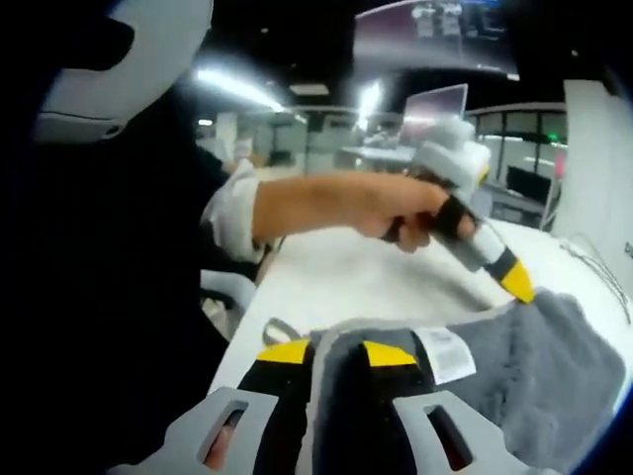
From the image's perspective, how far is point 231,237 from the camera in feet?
0.740

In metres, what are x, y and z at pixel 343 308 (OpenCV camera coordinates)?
(0.014, 0.056, 0.186)

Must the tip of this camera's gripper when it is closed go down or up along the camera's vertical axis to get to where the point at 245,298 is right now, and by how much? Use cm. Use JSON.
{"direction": "down", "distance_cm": 3.1}

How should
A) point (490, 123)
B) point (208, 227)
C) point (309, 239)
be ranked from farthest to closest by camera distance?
point (490, 123), point (309, 239), point (208, 227)

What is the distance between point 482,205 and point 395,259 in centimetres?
211.2

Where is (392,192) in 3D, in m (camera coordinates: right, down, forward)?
(0.057, -0.048, 0.179)

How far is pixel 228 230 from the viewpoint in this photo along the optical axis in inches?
8.78

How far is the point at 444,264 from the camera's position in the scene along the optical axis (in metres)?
0.261

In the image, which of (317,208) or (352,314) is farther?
(317,208)

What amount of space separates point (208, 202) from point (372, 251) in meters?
0.229

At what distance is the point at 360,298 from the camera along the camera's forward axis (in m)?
0.199

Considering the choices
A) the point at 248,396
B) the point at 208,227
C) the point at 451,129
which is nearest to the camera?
the point at 248,396

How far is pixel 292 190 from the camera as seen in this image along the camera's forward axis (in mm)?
215

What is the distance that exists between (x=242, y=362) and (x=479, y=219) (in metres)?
0.215

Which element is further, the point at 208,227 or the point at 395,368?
the point at 208,227

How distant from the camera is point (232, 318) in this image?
1.032ft

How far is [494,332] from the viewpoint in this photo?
137 millimetres

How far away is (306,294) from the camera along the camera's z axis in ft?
0.658

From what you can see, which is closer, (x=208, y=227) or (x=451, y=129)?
(x=451, y=129)

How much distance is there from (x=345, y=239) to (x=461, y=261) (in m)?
0.176

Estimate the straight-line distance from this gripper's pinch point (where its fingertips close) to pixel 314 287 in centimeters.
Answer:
8.8

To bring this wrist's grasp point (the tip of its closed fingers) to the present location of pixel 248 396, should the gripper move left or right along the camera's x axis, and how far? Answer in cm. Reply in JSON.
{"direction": "left", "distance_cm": 4.0}

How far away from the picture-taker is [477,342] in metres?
0.130

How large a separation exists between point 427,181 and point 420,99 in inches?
24.97

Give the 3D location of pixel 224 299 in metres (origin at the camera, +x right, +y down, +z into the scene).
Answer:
(-0.174, 0.088, 0.313)

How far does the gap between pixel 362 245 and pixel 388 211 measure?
0.370 ft

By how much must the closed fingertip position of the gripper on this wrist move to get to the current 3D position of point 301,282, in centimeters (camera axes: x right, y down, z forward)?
(-4.0, -1.8, 9.0)
